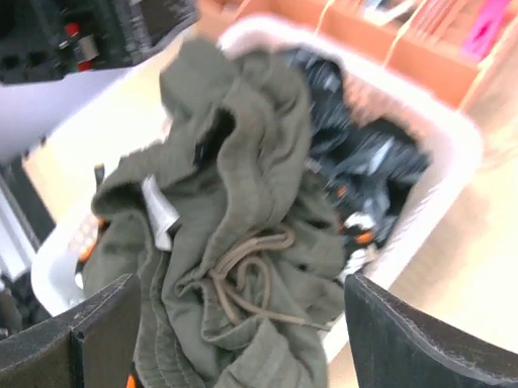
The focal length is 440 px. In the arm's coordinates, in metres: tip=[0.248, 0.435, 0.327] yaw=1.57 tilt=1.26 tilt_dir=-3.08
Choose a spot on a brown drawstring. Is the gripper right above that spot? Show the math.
Brown drawstring: pixel (243, 258)
Going straight down, the gripper lands at: (296, 344)
Gap right in the picture ≈ -0.032 m
Gap up in the picture ≈ 0.058 m
Picture right, in the arm's axes = (cos(yaw), sin(yaw)) = (cos(1.57), sin(1.57)) = (0.001, 1.000)
Picture up, in the arm's axes = (-sin(yaw), cos(yaw)) = (-1.000, 0.001)
Move = gap right · picture right + gap up · picture up = -0.032 · (0.001, 1.000) + 0.058 · (-1.000, 0.001) = (-0.058, -0.032) m
New position = tip + move = (0.248, 0.435) + (-0.058, -0.032) = (0.190, 0.403) m
Length of the move = √((-0.058)² + (-0.032)²) = 0.066 m
Lined up (within 0.02 m)? 0.066 ≥ 0.02, so no
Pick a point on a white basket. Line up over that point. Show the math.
White basket: pixel (382, 94)
Going straight down, the gripper lands at: (296, 344)
Gap right in the picture ≈ 0.084 m
Gap up in the picture ≈ 0.216 m
Picture right, in the arm's axes = (cos(yaw), sin(yaw)) = (cos(1.57), sin(1.57)) = (0.001, 1.000)
Picture up, in the arm's axes = (-sin(yaw), cos(yaw)) = (-1.000, 0.001)
Move = gap right · picture right + gap up · picture up = 0.084 · (0.001, 1.000) + 0.216 · (-1.000, 0.001) = (-0.216, 0.084) m
New position = tip + move = (0.248, 0.435) + (-0.216, 0.084) = (0.032, 0.519) m
Length of the move = √((-0.216)² + 0.084²) = 0.232 m
Lined up already (within 0.02 m)? 0.232 ≥ 0.02, so no
